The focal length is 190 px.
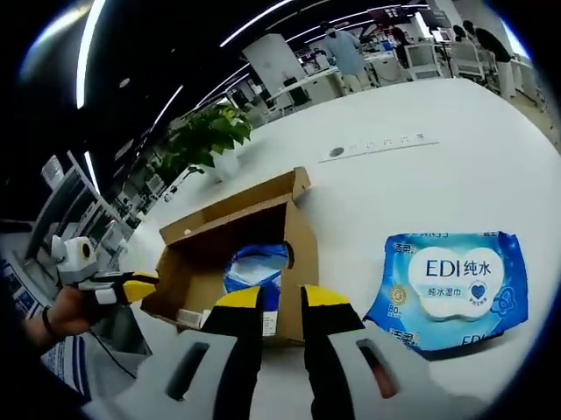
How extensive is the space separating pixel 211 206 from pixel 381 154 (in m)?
0.412

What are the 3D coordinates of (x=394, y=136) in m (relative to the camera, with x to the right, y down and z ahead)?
(0.264, -0.165, 0.348)

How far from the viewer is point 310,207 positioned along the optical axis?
1.086 ft

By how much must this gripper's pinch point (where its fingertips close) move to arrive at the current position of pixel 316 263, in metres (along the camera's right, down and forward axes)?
(0.036, 0.020, 0.107)

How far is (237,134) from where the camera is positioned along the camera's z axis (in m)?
0.604

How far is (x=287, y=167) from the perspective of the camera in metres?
0.496

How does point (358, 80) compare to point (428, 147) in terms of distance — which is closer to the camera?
point (428, 147)

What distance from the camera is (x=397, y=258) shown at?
149mm

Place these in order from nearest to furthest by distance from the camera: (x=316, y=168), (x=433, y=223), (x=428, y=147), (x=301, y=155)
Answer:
(x=433, y=223), (x=428, y=147), (x=316, y=168), (x=301, y=155)

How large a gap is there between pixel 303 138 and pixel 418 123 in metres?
0.372

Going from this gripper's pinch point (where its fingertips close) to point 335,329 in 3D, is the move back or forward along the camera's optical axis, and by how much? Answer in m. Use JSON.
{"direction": "back", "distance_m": 0.062}

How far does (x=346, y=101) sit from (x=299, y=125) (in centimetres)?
25.5

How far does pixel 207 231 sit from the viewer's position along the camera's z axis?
0.278 metres

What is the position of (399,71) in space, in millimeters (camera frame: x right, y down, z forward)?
(1643, -1896, 1642)

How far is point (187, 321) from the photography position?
0.758 feet

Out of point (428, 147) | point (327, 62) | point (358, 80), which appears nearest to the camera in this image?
point (428, 147)

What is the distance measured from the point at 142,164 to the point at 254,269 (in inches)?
264.39

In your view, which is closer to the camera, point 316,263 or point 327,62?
point 316,263

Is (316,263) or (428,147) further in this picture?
(428,147)

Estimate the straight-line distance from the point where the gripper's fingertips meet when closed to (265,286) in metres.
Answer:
0.073

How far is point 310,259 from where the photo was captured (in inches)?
8.45

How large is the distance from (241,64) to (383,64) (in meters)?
4.671

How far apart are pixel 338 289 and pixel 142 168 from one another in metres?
6.782

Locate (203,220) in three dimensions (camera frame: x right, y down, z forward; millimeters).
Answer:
(-200, 36, 447)

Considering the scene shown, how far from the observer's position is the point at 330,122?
592mm

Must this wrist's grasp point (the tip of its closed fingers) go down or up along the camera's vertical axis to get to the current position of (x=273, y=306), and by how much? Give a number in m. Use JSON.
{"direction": "down", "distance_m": 0.052}

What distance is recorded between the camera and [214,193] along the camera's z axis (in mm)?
653
